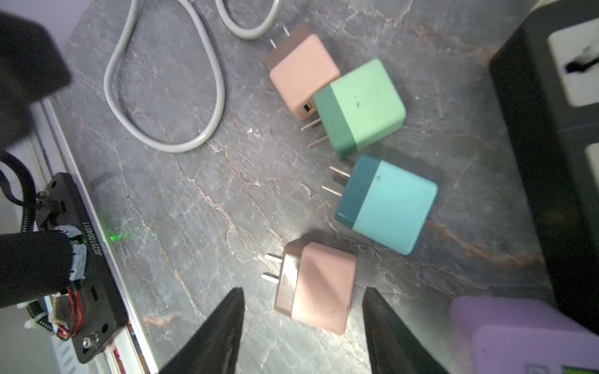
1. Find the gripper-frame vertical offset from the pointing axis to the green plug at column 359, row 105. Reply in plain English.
Should be 0.068 m up.
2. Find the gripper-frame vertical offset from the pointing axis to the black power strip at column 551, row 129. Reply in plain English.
Should be 0.064 m up.
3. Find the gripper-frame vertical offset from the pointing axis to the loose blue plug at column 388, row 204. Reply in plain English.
Should be 0.024 m up.
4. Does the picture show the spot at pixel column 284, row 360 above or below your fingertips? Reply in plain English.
The spot at pixel column 284, row 360 appears below the fingertips in the picture.
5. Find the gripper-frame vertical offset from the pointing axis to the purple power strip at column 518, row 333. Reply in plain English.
Should be 0.008 m down.
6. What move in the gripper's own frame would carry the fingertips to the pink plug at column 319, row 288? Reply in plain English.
You'd move 0.011 m right, 0.022 m down and 0.022 m forward.
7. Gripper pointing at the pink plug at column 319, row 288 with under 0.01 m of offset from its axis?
no
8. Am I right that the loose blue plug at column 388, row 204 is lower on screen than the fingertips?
No.
